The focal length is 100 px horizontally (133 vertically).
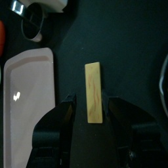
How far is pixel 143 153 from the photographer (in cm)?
6.6

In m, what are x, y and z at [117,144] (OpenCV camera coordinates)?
(0.033, 0.046, 0.102)

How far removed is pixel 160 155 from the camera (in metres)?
0.06

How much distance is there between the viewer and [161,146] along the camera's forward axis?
0.225ft

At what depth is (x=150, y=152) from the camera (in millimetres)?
66

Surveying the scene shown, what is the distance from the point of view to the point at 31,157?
6.7 cm

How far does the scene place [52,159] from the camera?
0.07 meters

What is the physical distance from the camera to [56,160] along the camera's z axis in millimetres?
65

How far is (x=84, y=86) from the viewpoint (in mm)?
184

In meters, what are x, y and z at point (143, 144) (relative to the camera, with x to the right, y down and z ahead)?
(0.040, 0.031, 0.070)

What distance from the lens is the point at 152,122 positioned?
0.238ft

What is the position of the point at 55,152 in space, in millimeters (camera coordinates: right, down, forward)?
(-19, 34, 69)
